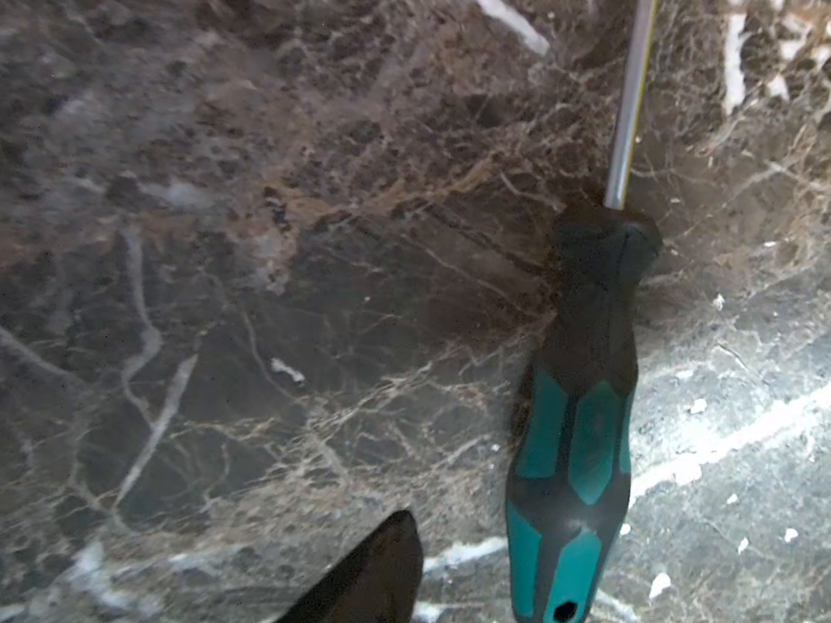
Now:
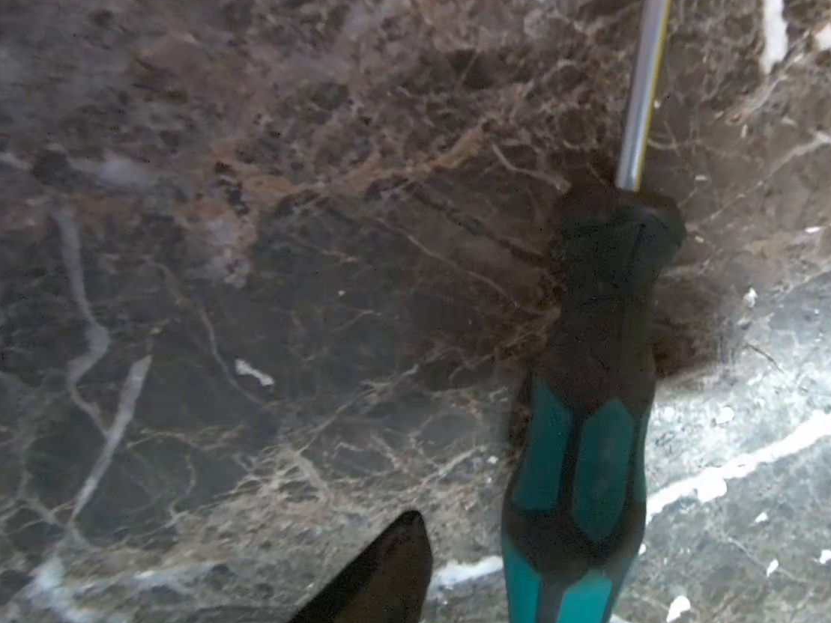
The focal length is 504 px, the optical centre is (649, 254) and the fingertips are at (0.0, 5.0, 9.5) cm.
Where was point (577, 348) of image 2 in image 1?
[572, 341]
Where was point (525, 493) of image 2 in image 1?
[528, 465]
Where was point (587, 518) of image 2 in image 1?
[581, 484]
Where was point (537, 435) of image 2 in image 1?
[538, 415]
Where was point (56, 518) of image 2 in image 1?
[101, 504]
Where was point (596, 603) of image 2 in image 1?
[589, 560]
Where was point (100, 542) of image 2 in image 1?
[139, 527]
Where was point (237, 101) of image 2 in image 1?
[285, 136]
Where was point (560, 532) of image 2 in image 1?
[559, 496]
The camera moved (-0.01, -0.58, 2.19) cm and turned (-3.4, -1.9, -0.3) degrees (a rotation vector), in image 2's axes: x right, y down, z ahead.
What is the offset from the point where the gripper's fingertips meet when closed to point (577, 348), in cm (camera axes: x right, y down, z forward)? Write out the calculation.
In image 1: (572, 341)
Lens distortion: small
Corrected for the turn = (572, 341) rotated by (3.4, 1.9, 0.3) degrees = (589, 310)
Parallax in y = 310 - 348 = -38 px
Pixels from centre = 310 - 254 = 56 px
Depth = (focal length · move down - pixels from centre · move ahead) / parallax = (504 · (-0.58) - 56 · 2.19) / (-38) = (-292.32 - 122.64) / (-38) = -414.96 / (-38) = 10.9 cm
Right of the camera = (x - centre x) · depth / focal length = (577 - 649) · 10.9 / 504 = -1.6 cm
Down from the camera = (y - centre y) · depth / focal length = (348 - 254) · 10.9 / 504 = 2.0 cm
From the fingertips = (right, down, depth) - fingertips = (-1.6, 2.0, 10.9) - (0.0, 5.0, 9.5) = (-1.6, -3.0, 1.4) cm
Between the fingers? no
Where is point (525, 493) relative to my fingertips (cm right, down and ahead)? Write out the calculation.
In image 1: (528, 465)
Lens distortion: small
Corrected for the turn = (528, 465) rotated by (3.4, 1.9, 0.3) degrees = (547, 429)
Parallax in y = 429 - 493 = -64 px
Pixels from centre = 429 - 254 = 175 px
Depth = (focal length · move down - pixels from centre · move ahead) / parallax = (504 · (-0.58) - 175 · 2.19) / (-64) = (-292.32 - 383.25) / (-64) = -675.57 / (-64) = 10.6 cm
Right of the camera ≈ -2.6 cm
Down from the camera ≈ 4.7 cm
From the fingertips = (right, down, depth) - fingertips = (-2.6, 4.7, 10.6) - (0.0, 5.0, 9.5) = (-2.6, -0.3, 1.1) cm
Between the fingers? maybe
